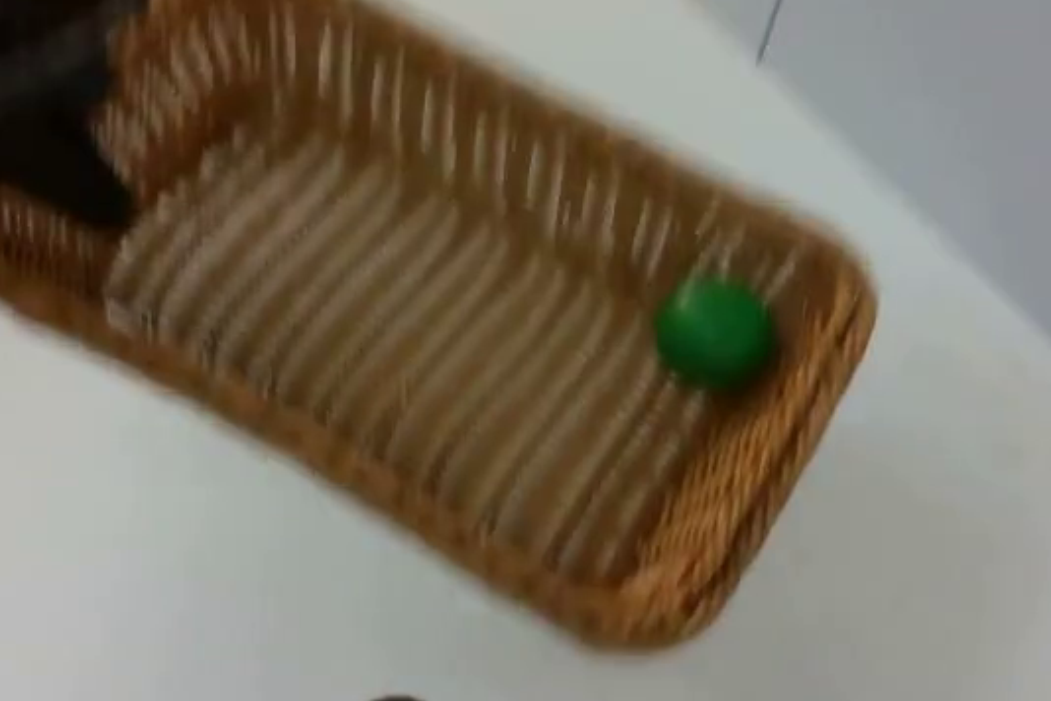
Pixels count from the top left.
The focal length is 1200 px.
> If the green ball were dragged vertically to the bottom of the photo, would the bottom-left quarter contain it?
No.
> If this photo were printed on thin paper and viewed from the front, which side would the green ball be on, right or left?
Right.
